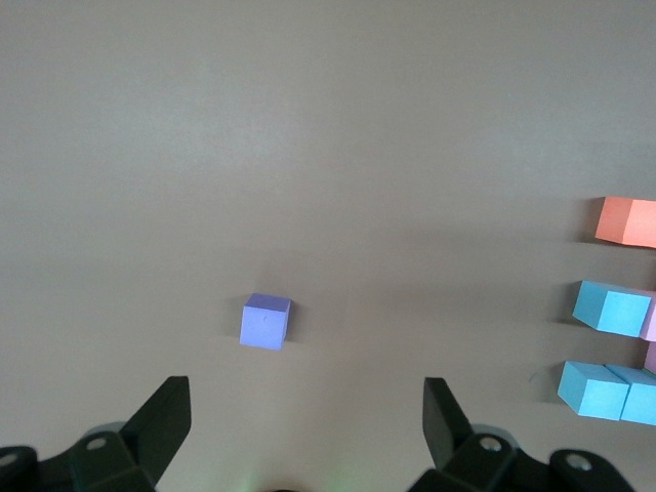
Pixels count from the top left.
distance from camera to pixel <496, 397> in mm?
642 millimeters
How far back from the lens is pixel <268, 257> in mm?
608 millimeters
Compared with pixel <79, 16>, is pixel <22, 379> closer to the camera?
no
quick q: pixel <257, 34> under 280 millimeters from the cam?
no
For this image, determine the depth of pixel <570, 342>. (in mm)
623 millimeters
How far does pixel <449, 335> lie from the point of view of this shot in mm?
624 millimeters
